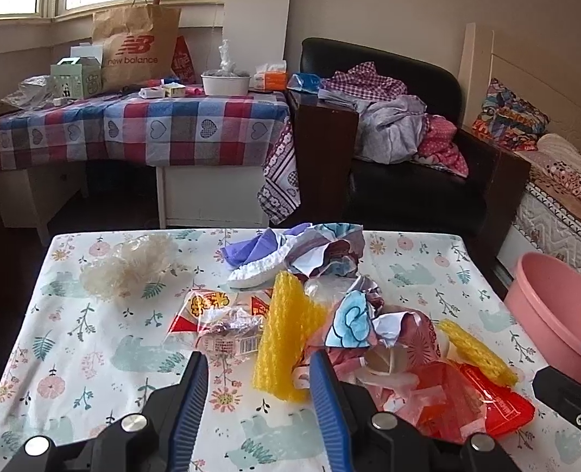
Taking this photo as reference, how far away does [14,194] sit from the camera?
0.92m

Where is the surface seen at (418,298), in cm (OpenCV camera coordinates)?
(13.8, 6.3, 33.5)

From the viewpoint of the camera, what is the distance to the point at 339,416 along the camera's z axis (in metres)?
0.08

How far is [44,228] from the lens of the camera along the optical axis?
3.443ft

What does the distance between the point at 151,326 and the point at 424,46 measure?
70.21 inches

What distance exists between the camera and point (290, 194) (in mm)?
991

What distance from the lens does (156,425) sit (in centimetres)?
7.1

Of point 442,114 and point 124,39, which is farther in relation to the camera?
point 442,114

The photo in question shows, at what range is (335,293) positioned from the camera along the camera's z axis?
247mm

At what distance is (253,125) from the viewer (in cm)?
94.0

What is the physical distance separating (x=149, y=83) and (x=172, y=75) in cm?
21.2

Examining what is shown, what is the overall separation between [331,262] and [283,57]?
4.550 ft

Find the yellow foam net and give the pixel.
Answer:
(283, 343)

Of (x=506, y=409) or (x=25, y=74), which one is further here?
(x=25, y=74)

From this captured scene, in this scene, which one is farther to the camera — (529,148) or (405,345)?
(529,148)

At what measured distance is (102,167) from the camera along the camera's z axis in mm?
1410

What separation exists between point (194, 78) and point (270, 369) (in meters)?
1.63

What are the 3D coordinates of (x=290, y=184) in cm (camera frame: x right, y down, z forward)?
(0.2, -15.2, 97.7)
